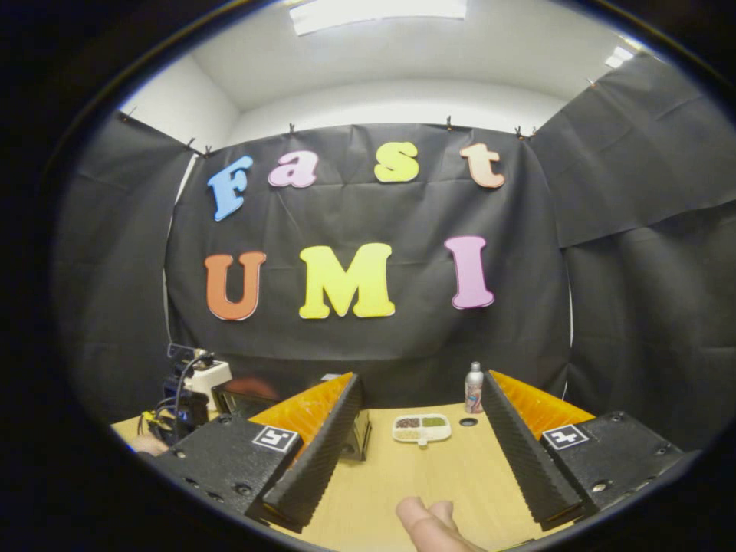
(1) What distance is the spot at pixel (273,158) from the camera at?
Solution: 39.2 inches
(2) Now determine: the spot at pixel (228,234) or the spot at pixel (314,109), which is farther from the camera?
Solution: the spot at pixel (314,109)
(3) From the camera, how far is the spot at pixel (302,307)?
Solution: 36.4 inches
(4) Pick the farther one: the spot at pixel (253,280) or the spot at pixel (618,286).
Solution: the spot at pixel (253,280)
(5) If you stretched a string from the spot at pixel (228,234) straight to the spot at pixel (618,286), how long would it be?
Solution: 60.1 inches
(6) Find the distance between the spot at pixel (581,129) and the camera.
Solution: 21.1 inches
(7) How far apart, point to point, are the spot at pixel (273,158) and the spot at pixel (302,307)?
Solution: 31.3 inches
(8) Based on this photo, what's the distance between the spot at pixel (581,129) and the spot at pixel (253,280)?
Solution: 60.0 inches
